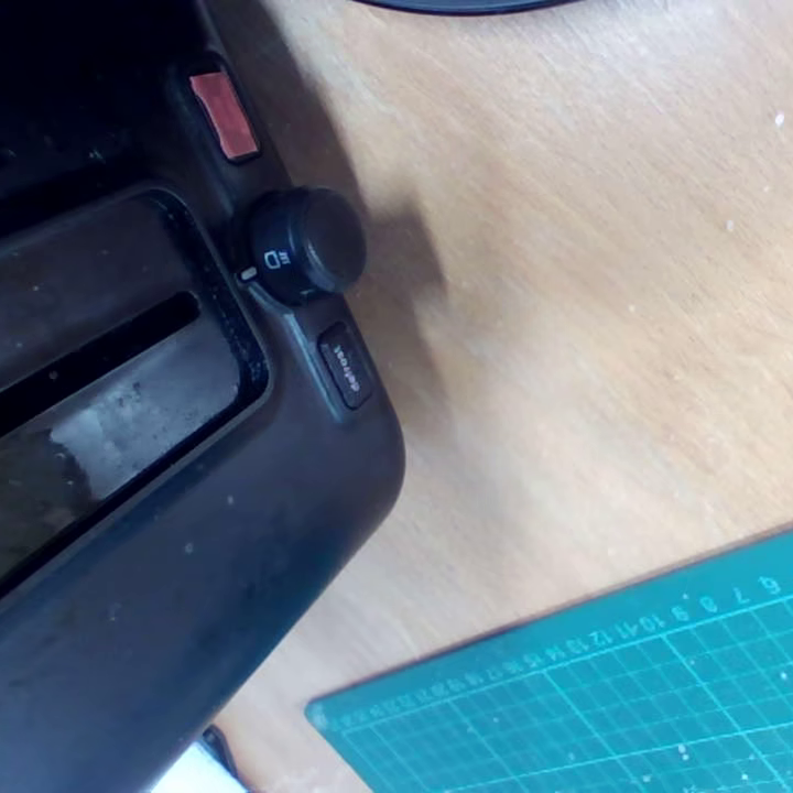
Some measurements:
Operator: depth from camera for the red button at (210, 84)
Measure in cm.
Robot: 30.3 centimetres
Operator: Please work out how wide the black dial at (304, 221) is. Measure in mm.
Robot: 43 millimetres
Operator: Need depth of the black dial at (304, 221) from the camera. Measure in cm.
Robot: 29.6 centimetres
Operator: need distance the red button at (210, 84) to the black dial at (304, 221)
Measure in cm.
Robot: 6.3 centimetres
